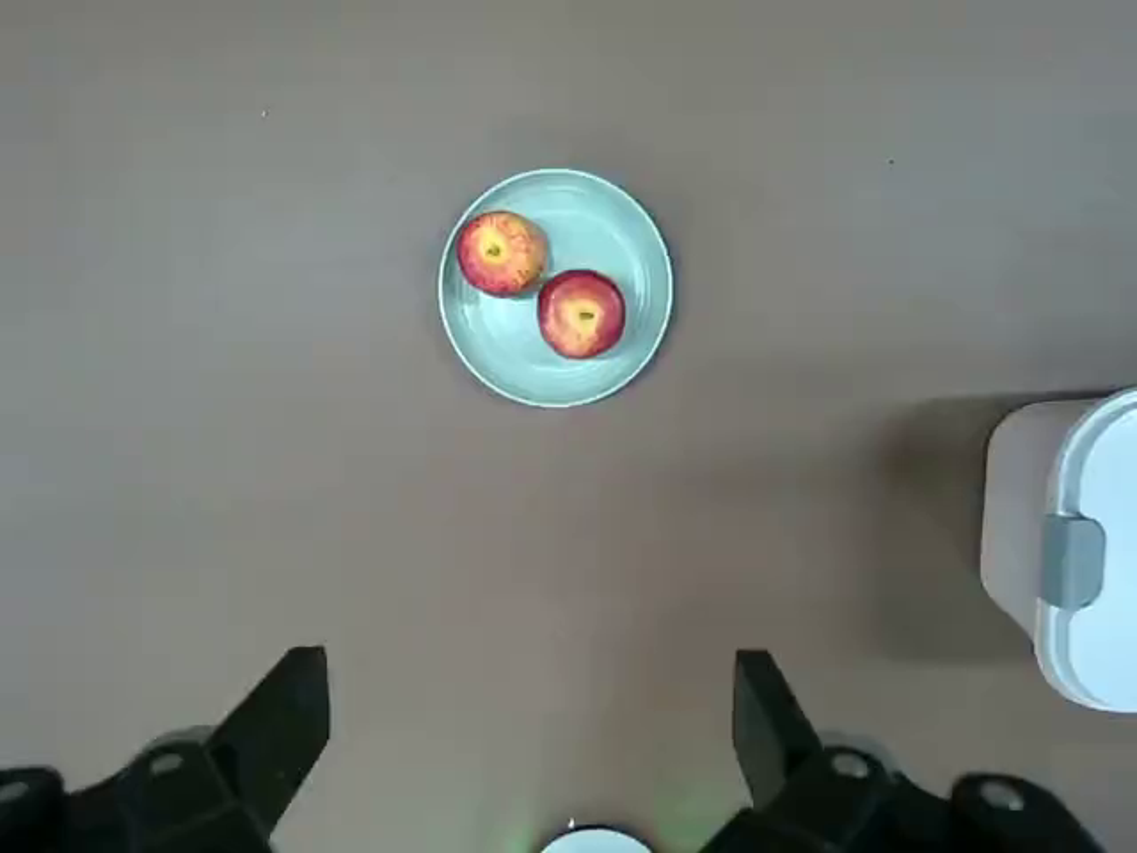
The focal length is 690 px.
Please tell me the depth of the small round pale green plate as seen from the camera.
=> The camera is 59 centimeters from the small round pale green plate.
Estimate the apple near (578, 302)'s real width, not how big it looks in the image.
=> My estimate is 7 centimeters.
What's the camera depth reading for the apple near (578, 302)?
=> Looks like 55 centimeters.
